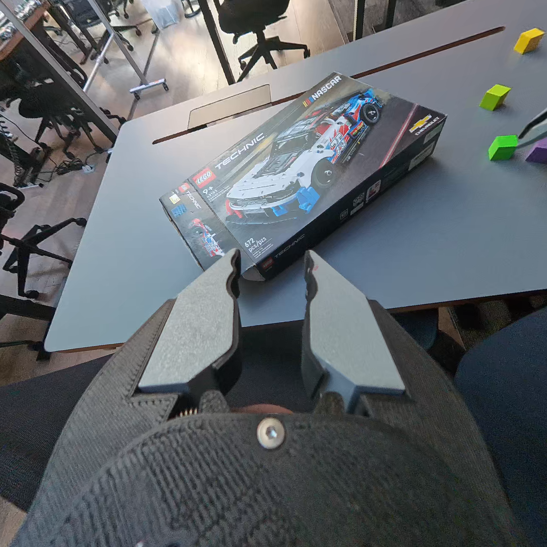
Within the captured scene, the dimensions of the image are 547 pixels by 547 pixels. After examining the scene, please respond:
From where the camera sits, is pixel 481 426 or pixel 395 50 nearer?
pixel 481 426

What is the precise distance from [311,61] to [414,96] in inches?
13.25

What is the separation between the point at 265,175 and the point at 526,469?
1.494 feet

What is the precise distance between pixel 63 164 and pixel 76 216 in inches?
30.62

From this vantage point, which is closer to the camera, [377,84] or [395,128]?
[395,128]

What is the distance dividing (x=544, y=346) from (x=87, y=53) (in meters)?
5.46

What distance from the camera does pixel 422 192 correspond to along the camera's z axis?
398mm

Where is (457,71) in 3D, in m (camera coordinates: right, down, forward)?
(0.395, -0.431, 0.491)

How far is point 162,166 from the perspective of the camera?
0.63 metres

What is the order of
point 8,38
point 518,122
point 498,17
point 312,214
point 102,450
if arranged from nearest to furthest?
point 102,450
point 312,214
point 518,122
point 498,17
point 8,38

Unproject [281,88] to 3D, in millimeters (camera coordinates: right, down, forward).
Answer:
(22, -514, 636)

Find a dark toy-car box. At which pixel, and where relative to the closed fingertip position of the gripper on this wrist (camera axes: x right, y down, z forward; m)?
(311, 165), offset (0.066, -0.171, 0.245)

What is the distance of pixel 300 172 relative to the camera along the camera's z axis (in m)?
0.40

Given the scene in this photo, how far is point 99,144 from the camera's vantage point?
2339mm

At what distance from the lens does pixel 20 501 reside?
154 mm

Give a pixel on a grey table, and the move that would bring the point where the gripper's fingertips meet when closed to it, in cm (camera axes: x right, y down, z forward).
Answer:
(415, 237), offset (22.8, -4.3, 21.6)

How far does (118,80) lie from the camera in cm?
284.9

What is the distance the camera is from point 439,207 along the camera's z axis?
1.241ft

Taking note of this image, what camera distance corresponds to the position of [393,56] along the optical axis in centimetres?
56.8
